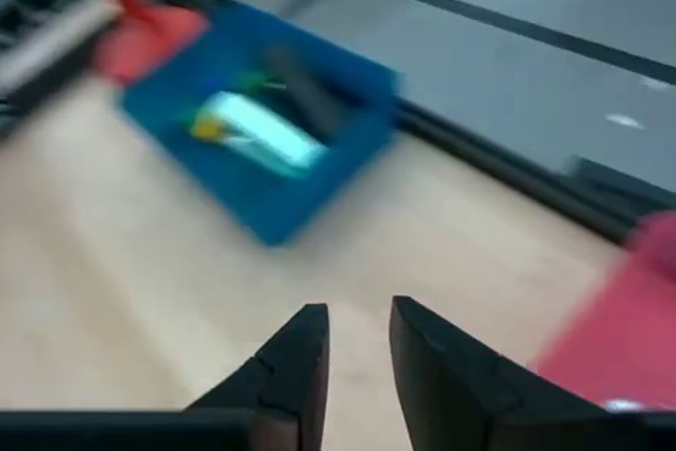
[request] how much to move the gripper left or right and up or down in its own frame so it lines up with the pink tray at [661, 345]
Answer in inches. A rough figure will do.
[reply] Right: 8 in; down: 4 in
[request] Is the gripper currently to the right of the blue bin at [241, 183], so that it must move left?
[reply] Yes
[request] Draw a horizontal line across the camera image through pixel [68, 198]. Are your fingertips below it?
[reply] Yes
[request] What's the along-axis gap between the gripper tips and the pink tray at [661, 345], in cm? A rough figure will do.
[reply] About 15 cm
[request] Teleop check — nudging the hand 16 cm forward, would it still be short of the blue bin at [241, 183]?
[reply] Yes
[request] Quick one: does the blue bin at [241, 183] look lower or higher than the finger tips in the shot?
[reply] Higher
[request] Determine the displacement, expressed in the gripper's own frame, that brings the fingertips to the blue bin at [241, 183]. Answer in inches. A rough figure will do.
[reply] Left: 3 in; down: 2 in; forward: 14 in
